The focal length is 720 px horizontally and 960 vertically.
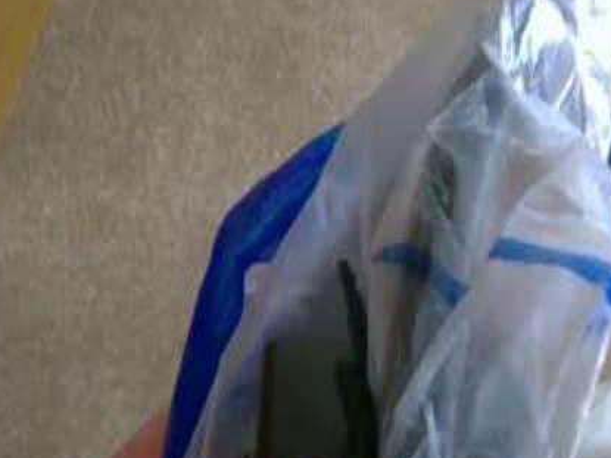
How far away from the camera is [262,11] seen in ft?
2.036

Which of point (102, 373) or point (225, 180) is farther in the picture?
point (225, 180)

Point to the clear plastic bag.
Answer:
[489, 282]

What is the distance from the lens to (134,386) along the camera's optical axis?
0.475 meters

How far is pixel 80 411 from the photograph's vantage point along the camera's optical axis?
0.451 metres

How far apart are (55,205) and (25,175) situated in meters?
0.023

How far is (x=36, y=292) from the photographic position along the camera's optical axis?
0.453 m

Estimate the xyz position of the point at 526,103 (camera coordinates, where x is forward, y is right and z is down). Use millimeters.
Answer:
(107, 33, -14)

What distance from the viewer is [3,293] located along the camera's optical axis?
44.2 cm

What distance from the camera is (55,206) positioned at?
1.559ft

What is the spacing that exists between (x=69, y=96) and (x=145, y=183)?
6.6 centimetres

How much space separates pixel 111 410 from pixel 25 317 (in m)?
0.069

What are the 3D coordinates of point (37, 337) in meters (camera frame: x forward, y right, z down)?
(0.447, -0.167, 0.052)

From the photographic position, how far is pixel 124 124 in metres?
0.519

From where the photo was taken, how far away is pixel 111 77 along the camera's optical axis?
0.523 meters

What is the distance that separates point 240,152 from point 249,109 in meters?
0.031

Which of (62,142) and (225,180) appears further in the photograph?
(225,180)
